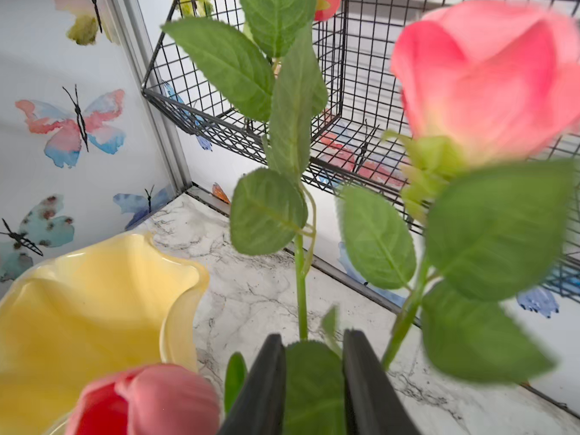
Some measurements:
From the current fingertip position, the tall pink rose seen at (297, 119) is reached by moving 0.5 cm left, 5.7 cm up and 5.9 cm forward.
